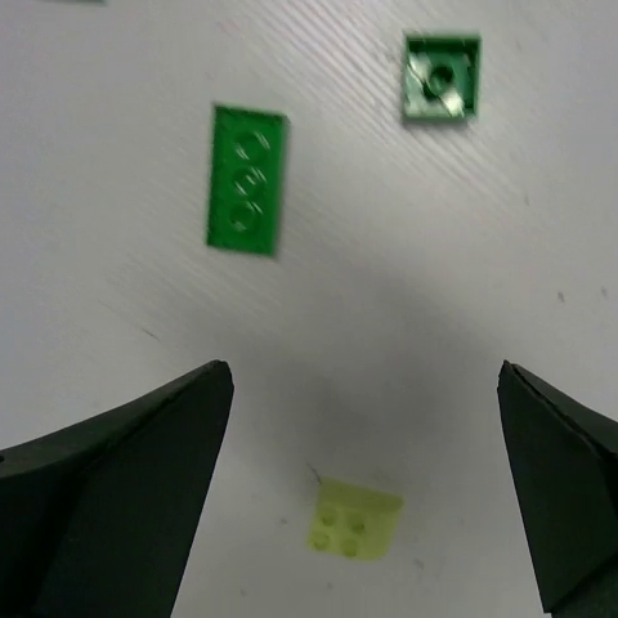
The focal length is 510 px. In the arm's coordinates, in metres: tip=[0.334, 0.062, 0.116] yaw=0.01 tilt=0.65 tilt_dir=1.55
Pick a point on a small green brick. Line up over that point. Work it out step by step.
Small green brick: at (249, 138)
Going straight down, the gripper lands at: (368, 298)
Gap right in the picture ~ -0.054 m
Gap up in the picture ~ 0.076 m
Picture right, in the arm's axes = (cos(yaw), sin(yaw)) = (cos(0.01), sin(0.01)) = (1.000, 0.010)
Picture up, in the arm's axes = (-sin(yaw), cos(yaw)) = (-0.010, 1.000)
Move = gap right * picture right + gap up * picture up = -0.054 * (1.000, 0.010) + 0.076 * (-0.010, 1.000) = (-0.055, 0.075) m
Target = tip + move = (0.334, 0.062) + (-0.055, 0.075) = (0.279, 0.137) m
Length of the move = sqrt((-0.055)**2 + 0.075**2) = 0.093 m
Already lined up (within 0.02 m)? 0.093 >= 0.02, so no
